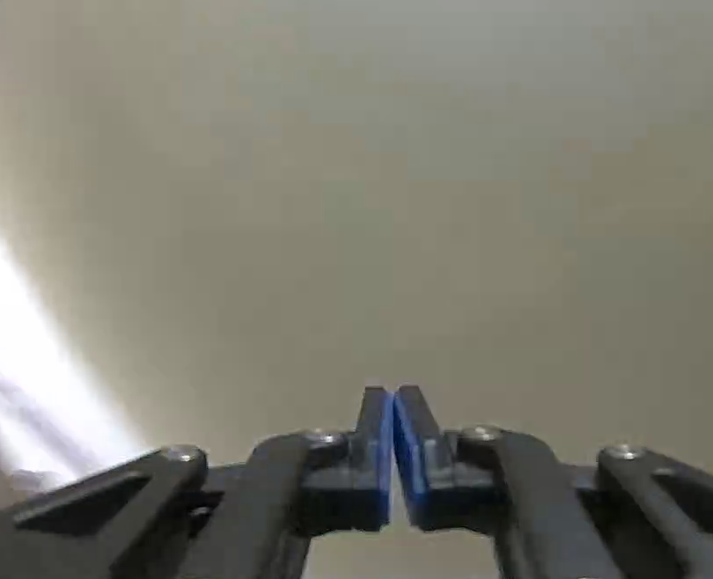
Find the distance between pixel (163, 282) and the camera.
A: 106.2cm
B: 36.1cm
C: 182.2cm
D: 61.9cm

D

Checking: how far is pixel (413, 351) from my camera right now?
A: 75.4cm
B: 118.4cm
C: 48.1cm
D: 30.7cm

C

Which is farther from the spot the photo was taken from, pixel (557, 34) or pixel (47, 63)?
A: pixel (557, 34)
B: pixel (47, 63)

B

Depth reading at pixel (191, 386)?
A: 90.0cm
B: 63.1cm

B

